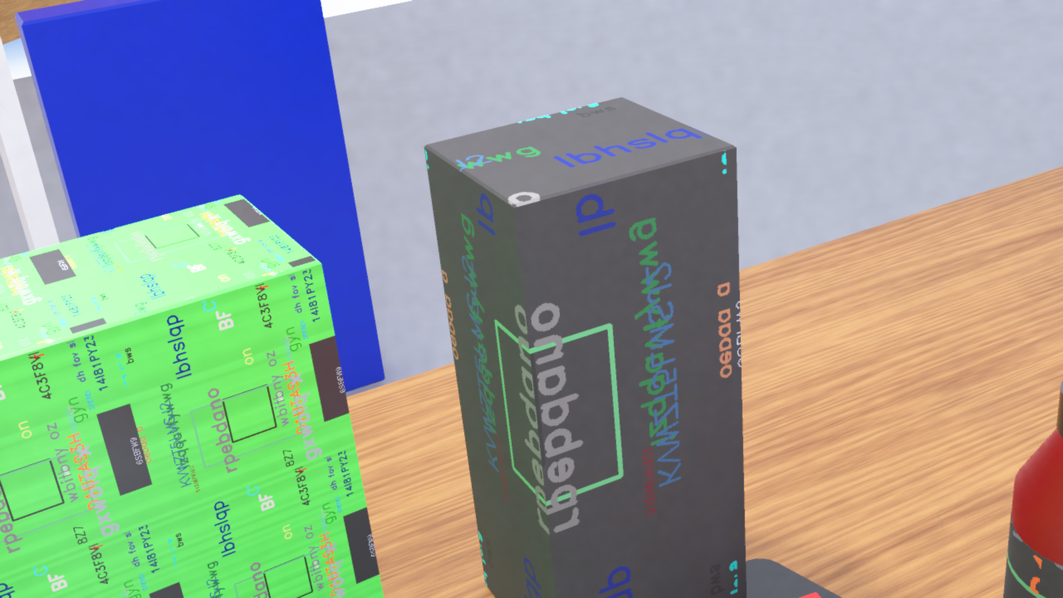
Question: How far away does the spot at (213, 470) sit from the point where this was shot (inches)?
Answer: 11.6 in

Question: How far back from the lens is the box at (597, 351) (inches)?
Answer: 14.9 in

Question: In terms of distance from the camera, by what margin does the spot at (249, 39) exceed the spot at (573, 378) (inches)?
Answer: 54.1 in

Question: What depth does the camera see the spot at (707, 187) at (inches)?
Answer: 14.8 in

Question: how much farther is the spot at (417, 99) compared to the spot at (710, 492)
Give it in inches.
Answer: 123.8 in

